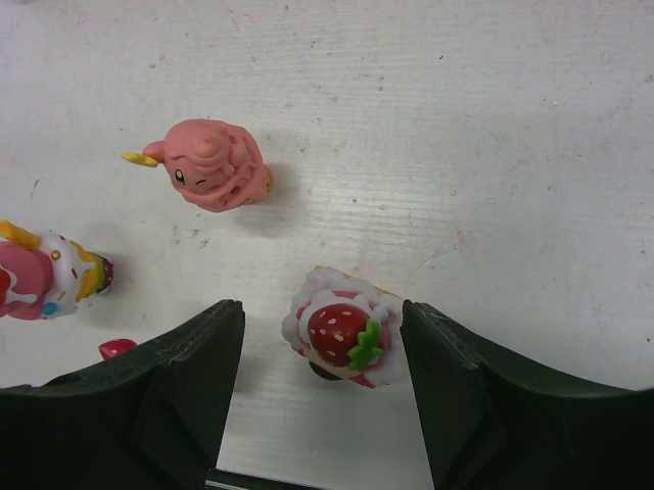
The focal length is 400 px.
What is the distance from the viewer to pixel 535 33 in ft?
0.631

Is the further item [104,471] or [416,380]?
[416,380]

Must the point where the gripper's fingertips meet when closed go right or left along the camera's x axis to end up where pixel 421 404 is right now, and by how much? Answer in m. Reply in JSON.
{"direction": "right", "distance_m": 0.033}

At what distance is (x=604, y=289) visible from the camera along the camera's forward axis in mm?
177

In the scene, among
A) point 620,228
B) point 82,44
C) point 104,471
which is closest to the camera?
point 104,471

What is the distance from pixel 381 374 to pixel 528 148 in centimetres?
12.6

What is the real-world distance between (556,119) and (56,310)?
0.247 m

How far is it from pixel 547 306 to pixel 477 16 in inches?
5.70

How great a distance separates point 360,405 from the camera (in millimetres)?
191

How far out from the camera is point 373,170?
0.658ft

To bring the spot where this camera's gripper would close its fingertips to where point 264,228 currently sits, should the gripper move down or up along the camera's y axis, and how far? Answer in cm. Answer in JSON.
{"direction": "up", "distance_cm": 2.7}

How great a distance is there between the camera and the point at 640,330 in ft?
0.570

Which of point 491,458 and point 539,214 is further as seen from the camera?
point 539,214

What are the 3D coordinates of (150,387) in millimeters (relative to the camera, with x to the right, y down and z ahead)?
(-32, 27, 74)

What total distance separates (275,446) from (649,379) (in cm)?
17.1

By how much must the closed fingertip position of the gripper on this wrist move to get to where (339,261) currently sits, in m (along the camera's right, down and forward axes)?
(0.010, -0.010, 0.050)

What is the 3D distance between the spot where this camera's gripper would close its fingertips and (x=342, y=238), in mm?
56

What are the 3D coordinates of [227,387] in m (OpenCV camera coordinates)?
(-0.031, 0.046, 0.129)

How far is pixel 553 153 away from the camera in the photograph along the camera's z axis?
186 mm

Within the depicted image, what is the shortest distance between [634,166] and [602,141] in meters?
0.018

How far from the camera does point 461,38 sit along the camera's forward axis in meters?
0.199

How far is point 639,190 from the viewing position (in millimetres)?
179

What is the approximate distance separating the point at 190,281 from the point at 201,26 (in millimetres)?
143

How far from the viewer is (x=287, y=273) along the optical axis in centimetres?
20.3

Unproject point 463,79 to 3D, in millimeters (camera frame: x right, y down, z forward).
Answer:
(68, -81, 197)

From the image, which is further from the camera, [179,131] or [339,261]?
[339,261]

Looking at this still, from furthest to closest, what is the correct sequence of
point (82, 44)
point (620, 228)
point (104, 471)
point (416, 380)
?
1. point (82, 44)
2. point (620, 228)
3. point (416, 380)
4. point (104, 471)
